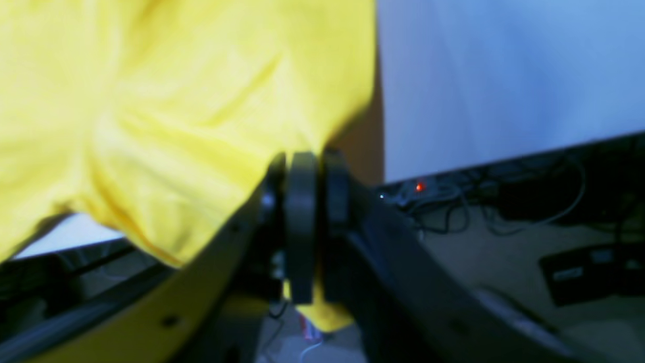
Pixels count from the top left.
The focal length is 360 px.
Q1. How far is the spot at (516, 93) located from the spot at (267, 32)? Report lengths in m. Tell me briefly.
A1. The distance separating the spot at (516, 93) and the spot at (267, 32) is roughly 0.124 m.

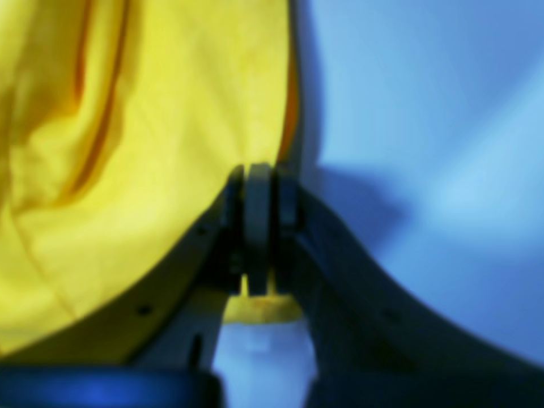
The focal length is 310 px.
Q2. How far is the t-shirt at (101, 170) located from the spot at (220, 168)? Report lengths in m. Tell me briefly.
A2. The distance separating the t-shirt at (101, 170) and the spot at (220, 168) is roughly 0.055 m.

